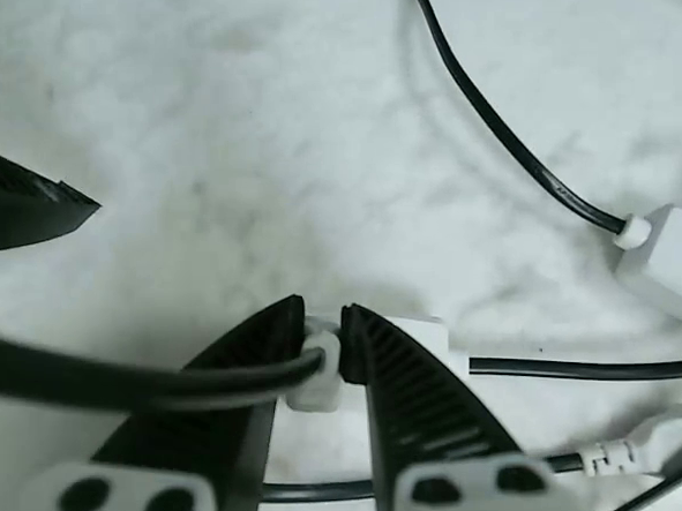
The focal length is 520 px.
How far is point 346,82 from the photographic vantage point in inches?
7.79

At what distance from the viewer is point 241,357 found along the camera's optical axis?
4.38 inches

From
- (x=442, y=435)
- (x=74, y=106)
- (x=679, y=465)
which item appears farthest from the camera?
(x=74, y=106)

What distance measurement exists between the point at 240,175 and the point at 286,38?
60mm

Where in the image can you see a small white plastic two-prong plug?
[313,381]

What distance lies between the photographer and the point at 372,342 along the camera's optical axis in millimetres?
121

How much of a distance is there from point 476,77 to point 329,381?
13.4cm

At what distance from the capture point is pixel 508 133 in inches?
7.23

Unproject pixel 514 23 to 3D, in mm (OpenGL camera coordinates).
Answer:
(68, 92, -207)

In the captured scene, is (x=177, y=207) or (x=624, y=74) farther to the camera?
(x=624, y=74)

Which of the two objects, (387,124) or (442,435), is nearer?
(442,435)

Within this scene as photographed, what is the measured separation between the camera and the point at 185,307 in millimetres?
172

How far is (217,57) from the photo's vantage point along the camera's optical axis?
19.9cm

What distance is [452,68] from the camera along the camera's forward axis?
0.193 metres

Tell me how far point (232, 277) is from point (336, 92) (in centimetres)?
8.0

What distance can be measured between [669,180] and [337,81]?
12.8 cm

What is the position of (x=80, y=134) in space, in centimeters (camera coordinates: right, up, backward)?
(-9.3, 4.3, -18.6)

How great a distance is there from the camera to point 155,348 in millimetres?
168
